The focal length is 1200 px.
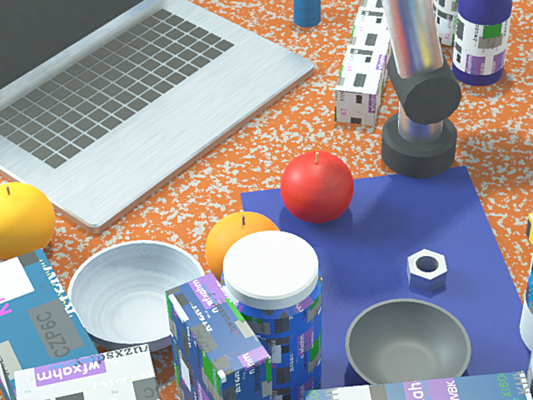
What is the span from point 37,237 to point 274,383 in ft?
0.892

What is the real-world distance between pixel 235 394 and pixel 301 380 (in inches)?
6.04

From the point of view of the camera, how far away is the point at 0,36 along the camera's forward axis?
1250mm

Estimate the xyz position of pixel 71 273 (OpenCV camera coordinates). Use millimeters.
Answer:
(-177, 67, 1087)

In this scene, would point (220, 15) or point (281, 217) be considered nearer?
point (281, 217)

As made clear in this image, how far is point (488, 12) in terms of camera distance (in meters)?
1.207

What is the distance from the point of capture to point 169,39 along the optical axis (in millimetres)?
1325

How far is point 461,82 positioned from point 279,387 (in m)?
0.476

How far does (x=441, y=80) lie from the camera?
1088mm

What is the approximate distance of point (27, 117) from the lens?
48.49 inches

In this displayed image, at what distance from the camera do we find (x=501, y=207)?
1.135 meters

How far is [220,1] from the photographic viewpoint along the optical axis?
140.0 cm

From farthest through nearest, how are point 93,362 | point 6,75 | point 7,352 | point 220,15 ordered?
point 220,15 > point 6,75 > point 7,352 > point 93,362

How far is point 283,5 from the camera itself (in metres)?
1.390

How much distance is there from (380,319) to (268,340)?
0.144 meters

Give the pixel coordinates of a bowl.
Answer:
(406,342)

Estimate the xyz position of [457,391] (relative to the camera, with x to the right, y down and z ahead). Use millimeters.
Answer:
(145, 145, 912)

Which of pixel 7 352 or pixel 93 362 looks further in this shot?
pixel 7 352
